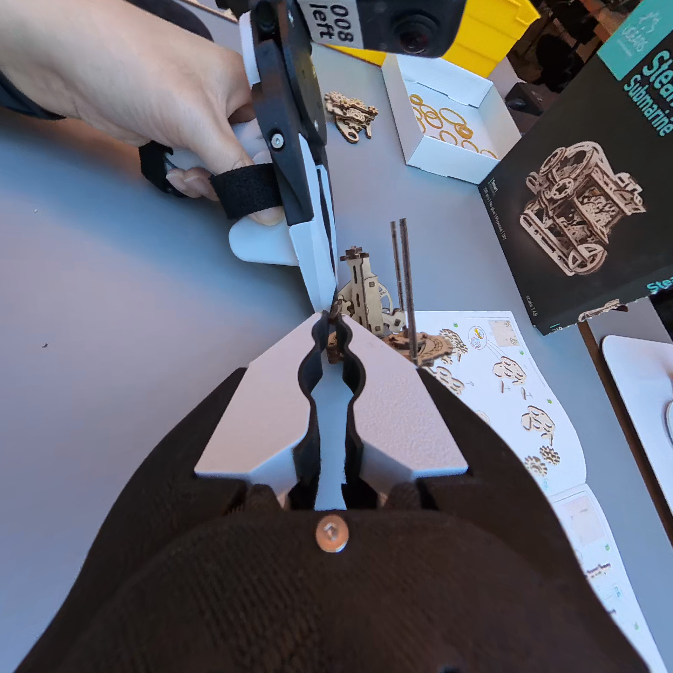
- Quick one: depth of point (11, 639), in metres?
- About 0.106m
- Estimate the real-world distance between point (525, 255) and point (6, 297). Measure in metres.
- About 0.394m
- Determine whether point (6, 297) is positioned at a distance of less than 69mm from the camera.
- No
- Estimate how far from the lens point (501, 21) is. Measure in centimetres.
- About 34.7cm
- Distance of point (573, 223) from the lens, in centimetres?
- About 24.5cm
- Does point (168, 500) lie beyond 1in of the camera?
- Yes
